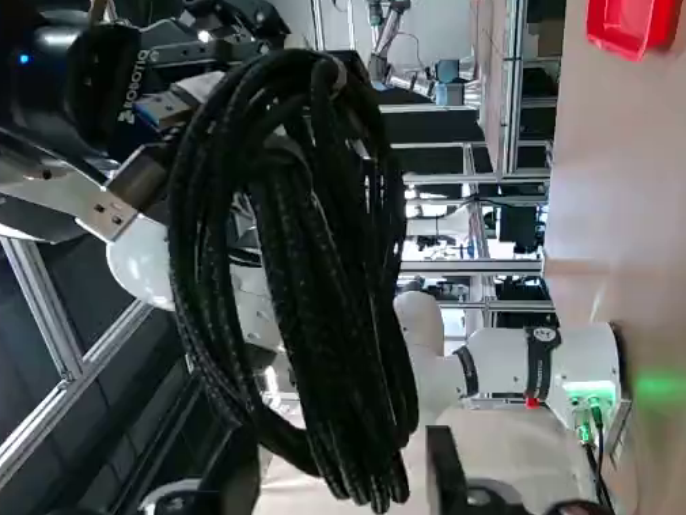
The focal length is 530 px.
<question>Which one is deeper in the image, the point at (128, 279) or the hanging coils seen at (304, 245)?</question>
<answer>the point at (128, 279)</answer>
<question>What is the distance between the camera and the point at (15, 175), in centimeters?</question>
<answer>32 centimeters</answer>
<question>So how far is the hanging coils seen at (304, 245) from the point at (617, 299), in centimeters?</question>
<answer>84 centimeters</answer>
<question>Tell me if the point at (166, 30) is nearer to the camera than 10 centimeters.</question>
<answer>no</answer>
